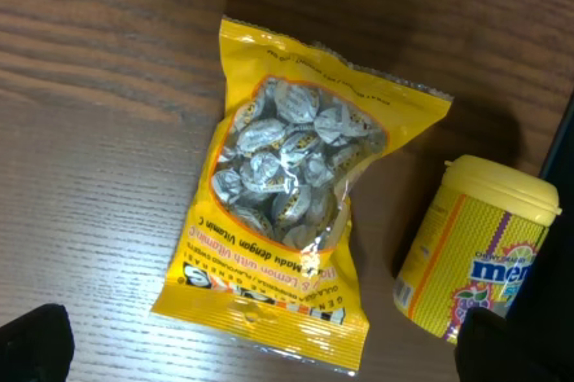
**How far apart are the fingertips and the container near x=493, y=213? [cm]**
15.6 centimetres

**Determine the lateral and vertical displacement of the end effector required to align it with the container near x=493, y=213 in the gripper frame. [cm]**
11.2 centimetres right, 3.1 centimetres down

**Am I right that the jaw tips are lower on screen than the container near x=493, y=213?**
yes

